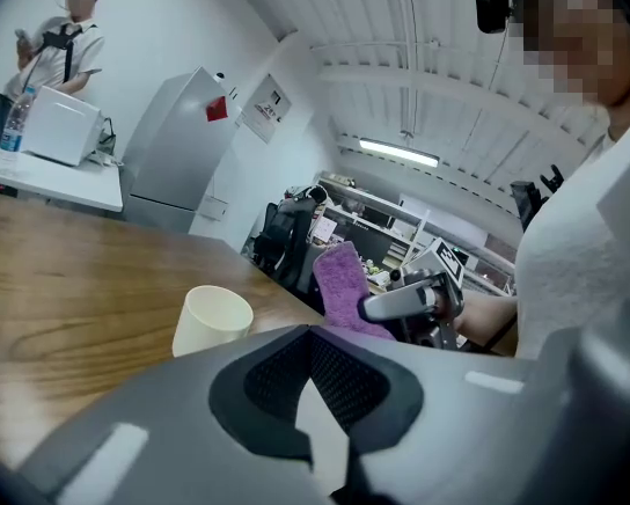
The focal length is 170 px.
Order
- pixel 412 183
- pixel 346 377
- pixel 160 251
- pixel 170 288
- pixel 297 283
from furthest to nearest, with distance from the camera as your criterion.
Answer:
pixel 412 183
pixel 297 283
pixel 160 251
pixel 170 288
pixel 346 377

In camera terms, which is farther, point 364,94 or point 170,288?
point 364,94

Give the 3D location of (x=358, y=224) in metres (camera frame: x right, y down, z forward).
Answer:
(0.706, -0.456, 2.766)

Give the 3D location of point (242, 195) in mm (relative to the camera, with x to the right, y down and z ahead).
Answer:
(-855, -674, 1898)

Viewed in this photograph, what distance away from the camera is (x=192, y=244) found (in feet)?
1.678

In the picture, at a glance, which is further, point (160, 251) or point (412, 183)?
point (412, 183)

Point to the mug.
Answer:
[211, 321]

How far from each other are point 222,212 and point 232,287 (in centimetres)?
167.4

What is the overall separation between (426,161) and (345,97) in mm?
1549

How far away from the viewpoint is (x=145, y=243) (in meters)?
0.345

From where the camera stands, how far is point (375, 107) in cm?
203.2

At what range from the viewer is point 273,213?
7.677ft

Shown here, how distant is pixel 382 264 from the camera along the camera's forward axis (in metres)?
2.331

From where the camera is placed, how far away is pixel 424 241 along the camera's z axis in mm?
3226

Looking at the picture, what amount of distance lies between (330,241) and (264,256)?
3.795 feet

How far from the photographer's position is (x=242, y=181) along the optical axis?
1793 millimetres

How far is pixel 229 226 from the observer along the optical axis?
1967 mm

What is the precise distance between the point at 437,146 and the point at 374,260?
207.4 cm
